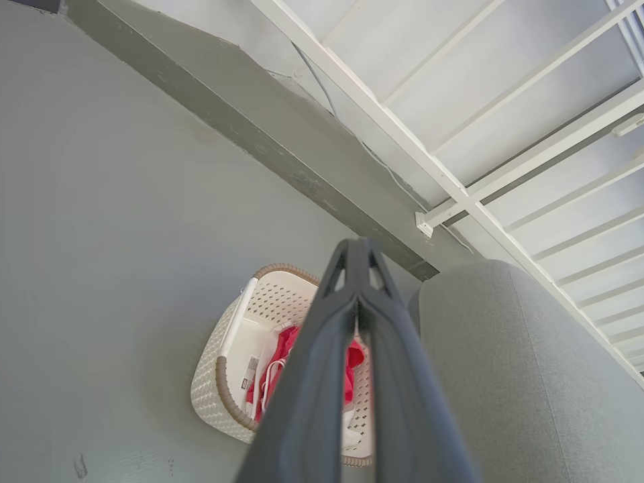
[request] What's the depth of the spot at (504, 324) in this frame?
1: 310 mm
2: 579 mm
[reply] 2
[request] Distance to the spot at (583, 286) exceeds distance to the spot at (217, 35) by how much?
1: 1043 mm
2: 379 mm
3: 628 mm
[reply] 2
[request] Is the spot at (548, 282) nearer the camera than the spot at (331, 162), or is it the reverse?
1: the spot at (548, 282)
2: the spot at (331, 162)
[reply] 2
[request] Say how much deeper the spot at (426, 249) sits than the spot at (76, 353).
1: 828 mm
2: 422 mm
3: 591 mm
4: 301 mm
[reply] 3
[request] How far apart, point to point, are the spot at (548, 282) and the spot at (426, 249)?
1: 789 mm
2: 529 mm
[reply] 2
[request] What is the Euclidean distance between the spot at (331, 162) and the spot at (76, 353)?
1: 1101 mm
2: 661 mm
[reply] 2
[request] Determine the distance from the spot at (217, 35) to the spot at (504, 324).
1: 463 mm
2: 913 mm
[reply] 2
